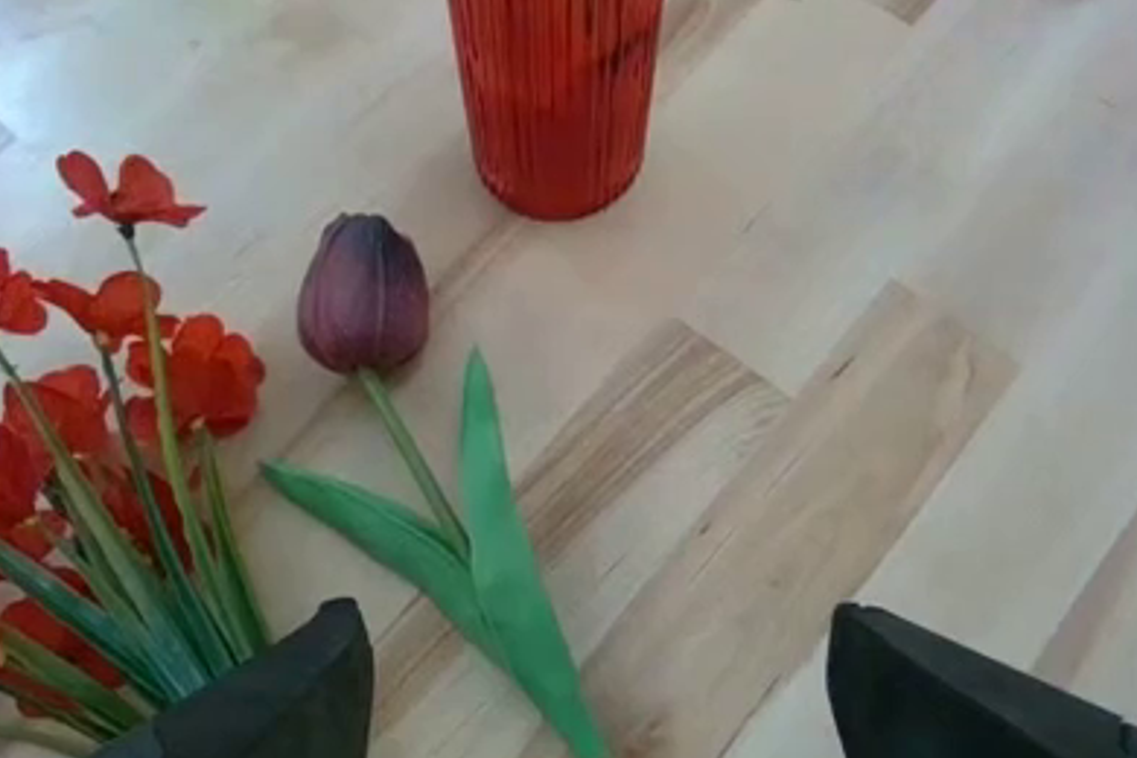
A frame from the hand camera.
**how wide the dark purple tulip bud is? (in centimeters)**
Approximately 3.3 cm

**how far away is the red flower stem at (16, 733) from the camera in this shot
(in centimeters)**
Approximately 23.8 cm

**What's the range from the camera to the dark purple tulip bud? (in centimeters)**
Approximately 24.3 cm

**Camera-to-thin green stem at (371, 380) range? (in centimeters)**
Approximately 25.2 cm

